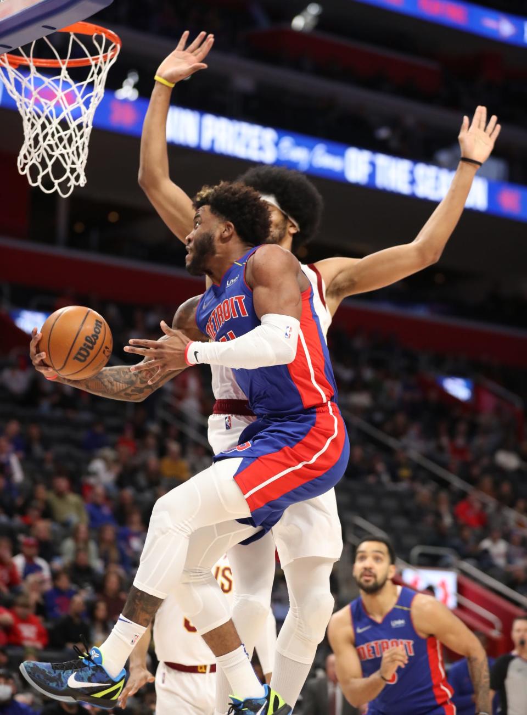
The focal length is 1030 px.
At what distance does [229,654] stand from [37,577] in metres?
5.99

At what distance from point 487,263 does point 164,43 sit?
9924mm

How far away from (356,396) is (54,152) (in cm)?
1320

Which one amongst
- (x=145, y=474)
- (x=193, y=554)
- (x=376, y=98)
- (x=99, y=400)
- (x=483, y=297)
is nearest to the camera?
(x=193, y=554)

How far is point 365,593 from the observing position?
6.39 meters

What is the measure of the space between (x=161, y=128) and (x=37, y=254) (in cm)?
1462

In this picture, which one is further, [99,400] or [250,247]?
[99,400]

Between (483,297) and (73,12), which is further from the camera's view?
(483,297)

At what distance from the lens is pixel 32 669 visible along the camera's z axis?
11.6 ft

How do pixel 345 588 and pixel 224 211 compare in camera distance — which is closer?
pixel 224 211

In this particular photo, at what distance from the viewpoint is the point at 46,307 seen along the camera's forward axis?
18000mm

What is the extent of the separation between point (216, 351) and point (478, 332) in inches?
821

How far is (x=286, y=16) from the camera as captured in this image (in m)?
24.2

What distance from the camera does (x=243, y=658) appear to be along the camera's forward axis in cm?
382

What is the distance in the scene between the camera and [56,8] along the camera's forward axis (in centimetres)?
432

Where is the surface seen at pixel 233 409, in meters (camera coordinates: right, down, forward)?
(-0.13, 0.23, 4.49)

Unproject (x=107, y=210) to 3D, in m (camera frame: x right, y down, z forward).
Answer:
(-3.52, -3.31, 23.12)

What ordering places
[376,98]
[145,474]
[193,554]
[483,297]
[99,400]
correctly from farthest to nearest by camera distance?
[483,297] → [376,98] → [99,400] → [145,474] → [193,554]

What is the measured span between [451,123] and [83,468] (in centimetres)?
1372

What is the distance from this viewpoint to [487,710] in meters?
5.85

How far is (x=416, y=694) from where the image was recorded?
609 centimetres

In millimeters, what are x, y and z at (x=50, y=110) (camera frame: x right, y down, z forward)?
(-1166, -1356, 5625)

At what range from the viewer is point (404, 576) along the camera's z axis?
42.3 feet
